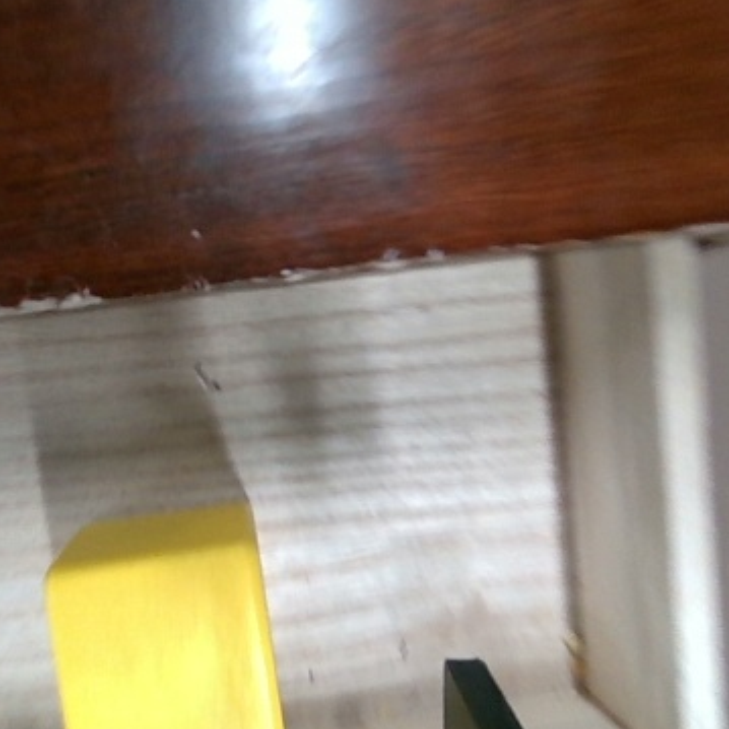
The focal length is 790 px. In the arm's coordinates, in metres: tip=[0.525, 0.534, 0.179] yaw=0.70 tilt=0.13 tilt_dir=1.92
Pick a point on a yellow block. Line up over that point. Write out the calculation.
Yellow block: pixel (159, 614)
Going straight down, the gripper lands at: (214, 648)
Gap right in the image: about -0.013 m
Gap up in the image: about 0.008 m
Image right, in the arm's axes = (cos(yaw), sin(yaw)) = (cos(0.70), sin(0.70)) = (0.765, 0.644)
Image up, in the arm's axes = (-sin(yaw), cos(yaw)) = (-0.644, 0.765)
Move = gap right * image right + gap up * image up = -0.013 * (0.765, 0.644) + 0.008 * (-0.644, 0.765) = (-0.015, -0.002) m
Goal = tip + move = (0.525, 0.534) + (-0.015, -0.002) = (0.510, 0.532) m
Distance to move = sqrt((-0.015)^2 + (-0.002)^2) = 0.015 m
Already lined up (within 0.02 m)? 0.015 < 0.02, so yes
